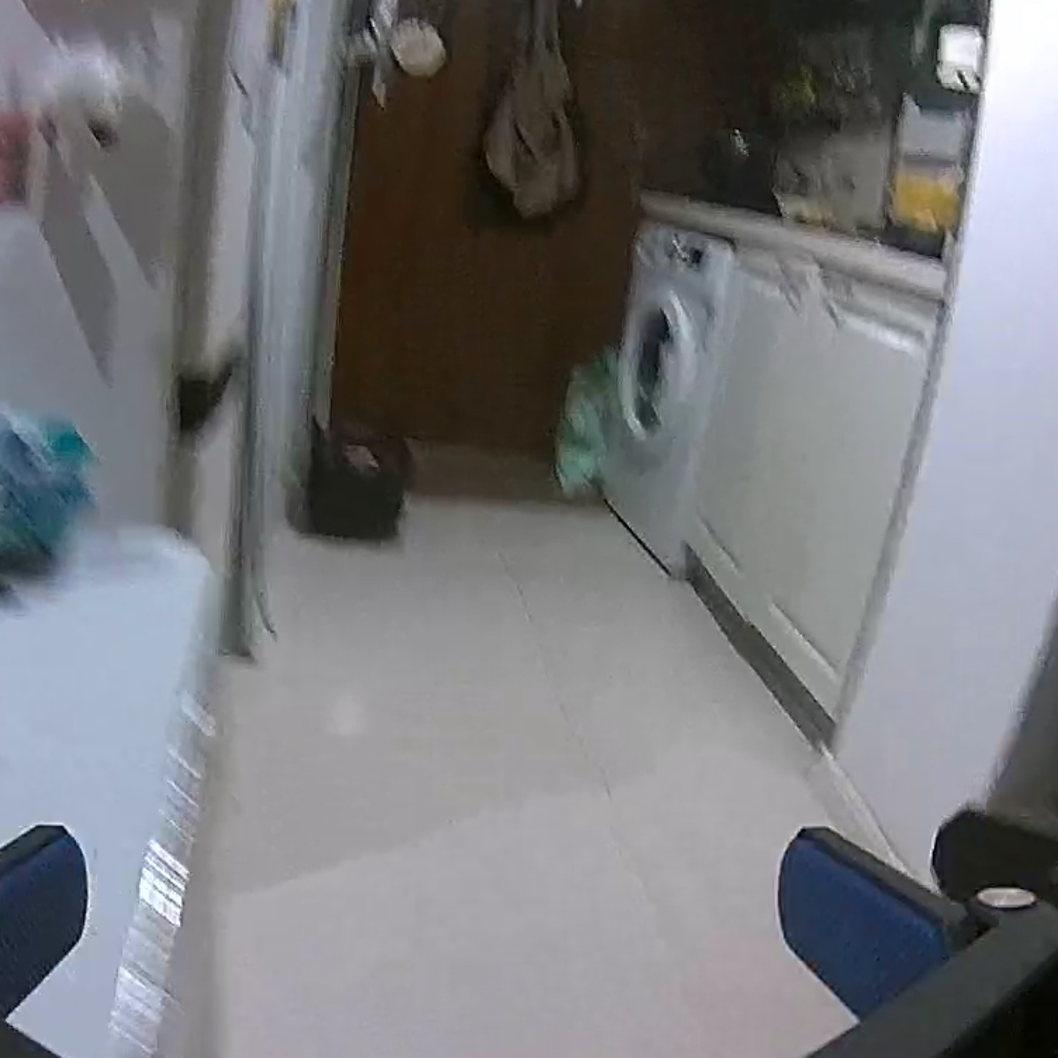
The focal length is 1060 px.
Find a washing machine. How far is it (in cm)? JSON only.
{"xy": [681, 273], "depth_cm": 256.0}
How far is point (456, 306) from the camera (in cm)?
311.4
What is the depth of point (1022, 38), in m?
1.18
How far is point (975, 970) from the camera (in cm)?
8.0
